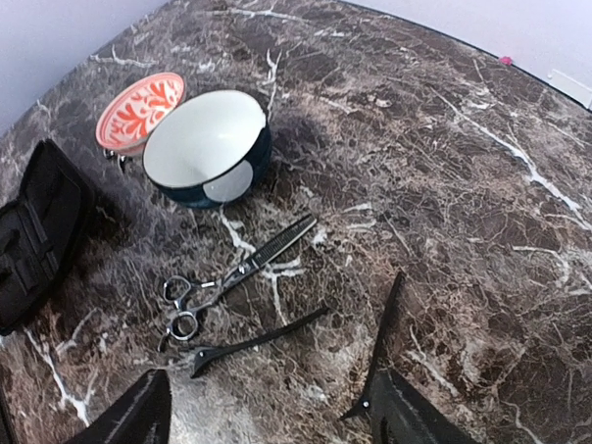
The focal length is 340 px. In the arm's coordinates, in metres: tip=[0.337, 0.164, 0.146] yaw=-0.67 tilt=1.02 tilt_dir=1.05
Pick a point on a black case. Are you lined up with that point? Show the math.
Black case: pixel (30, 239)
Spot straight below the gripper: (319, 396)
Error right in the picture ≈ -0.340 m
Error up in the picture ≈ 0.154 m
Picture right, in the arm's axes = (cos(yaw), sin(yaw)) = (cos(-0.67), sin(-0.67)) = (0.784, -0.621)
Picture up, in the arm's axes = (-sin(yaw), cos(yaw)) = (0.621, 0.784)
Move = error right * picture right + error up * picture up = -0.340 * (0.784, -0.621) + 0.154 * (0.621, 0.784) = (-0.171, 0.332) m
New position = tip + move = (0.337, 0.164) + (-0.171, 0.332) = (0.166, 0.496) m
Length of the move = sqrt((-0.171)^2 + 0.332^2) = 0.373 m
Lined up (within 0.02 m)? 0.373 >= 0.02, so no
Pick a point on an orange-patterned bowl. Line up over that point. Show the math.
Orange-patterned bowl: pixel (135, 112)
Spot straight below the gripper: (319, 396)
Error right in the picture ≈ -0.196 m
Error up in the picture ≈ 0.304 m
Picture right, in the arm's axes = (cos(yaw), sin(yaw)) = (cos(-0.67), sin(-0.67)) = (0.784, -0.621)
Picture up, in the arm's axes = (-sin(yaw), cos(yaw)) = (0.621, 0.784)
Move = error right * picture right + error up * picture up = -0.196 * (0.784, -0.621) + 0.304 * (0.621, 0.784) = (0.035, 0.360) m
New position = tip + move = (0.337, 0.164) + (0.035, 0.360) = (0.372, 0.524) m
Length of the move = sqrt(0.035^2 + 0.360^2) = 0.362 m
Lined up already (within 0.02 m)? 0.362 >= 0.02, so no
